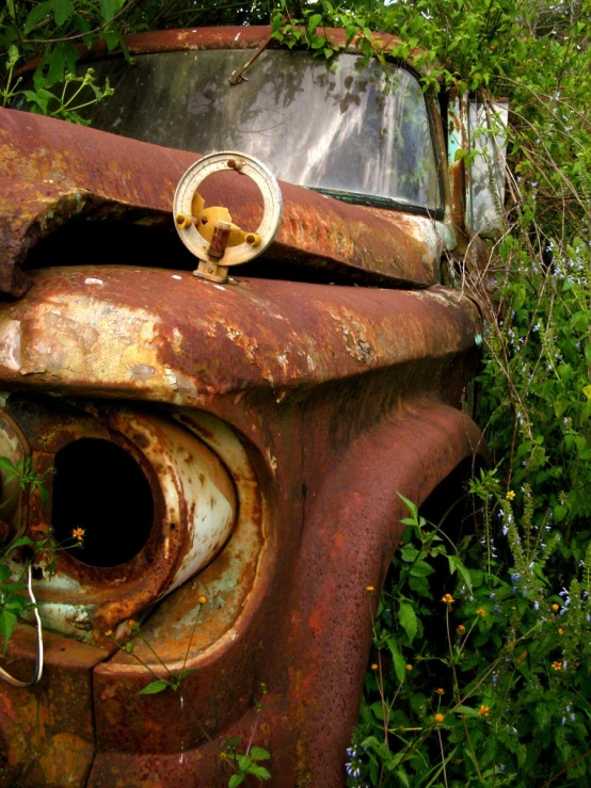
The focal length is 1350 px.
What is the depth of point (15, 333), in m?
2.878
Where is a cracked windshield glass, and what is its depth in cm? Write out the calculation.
Position in the image: (283, 117)
Opposite edges: (100, 79), (430, 146)
Size in the image = √((430 - 100)² + (146 - 79)²) = 337 px
Physical size ≈ 115.0 cm
Distance from the camera = focal length · physical size / size in the image = 1350 · 115.0 / 337 = 460.7 cm
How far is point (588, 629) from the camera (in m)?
3.626
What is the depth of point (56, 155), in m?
3.191
